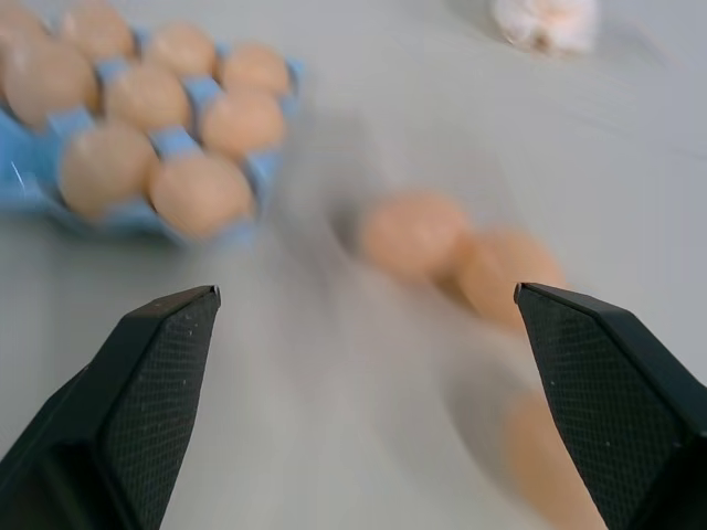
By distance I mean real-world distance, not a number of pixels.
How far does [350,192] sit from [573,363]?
0.470 ft

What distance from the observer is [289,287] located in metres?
0.175

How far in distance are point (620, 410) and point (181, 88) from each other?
20.8 centimetres

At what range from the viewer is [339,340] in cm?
16.1

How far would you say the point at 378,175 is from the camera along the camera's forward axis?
0.214 m

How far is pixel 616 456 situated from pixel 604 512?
0.41 inches

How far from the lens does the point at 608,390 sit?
0.226 feet

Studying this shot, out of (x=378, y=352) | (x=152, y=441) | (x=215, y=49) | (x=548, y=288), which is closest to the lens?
(x=152, y=441)

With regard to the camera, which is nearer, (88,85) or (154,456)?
(154,456)

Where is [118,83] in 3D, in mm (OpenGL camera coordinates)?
(-102, 81, -193)

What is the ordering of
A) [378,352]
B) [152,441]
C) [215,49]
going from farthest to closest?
1. [215,49]
2. [378,352]
3. [152,441]

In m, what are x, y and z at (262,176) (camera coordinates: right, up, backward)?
(-0.036, 0.038, -0.185)

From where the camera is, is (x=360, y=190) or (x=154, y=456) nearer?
(x=154, y=456)

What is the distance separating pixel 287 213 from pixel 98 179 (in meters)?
0.077

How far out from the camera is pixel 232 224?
17.1cm

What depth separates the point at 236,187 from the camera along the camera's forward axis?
0.172 meters

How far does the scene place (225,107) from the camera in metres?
0.190

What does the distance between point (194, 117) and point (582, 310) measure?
0.596 feet

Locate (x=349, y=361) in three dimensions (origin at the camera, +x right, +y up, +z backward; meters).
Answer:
(0.001, -0.035, -0.156)

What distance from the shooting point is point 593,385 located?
0.072 metres

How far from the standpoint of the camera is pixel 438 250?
160 mm
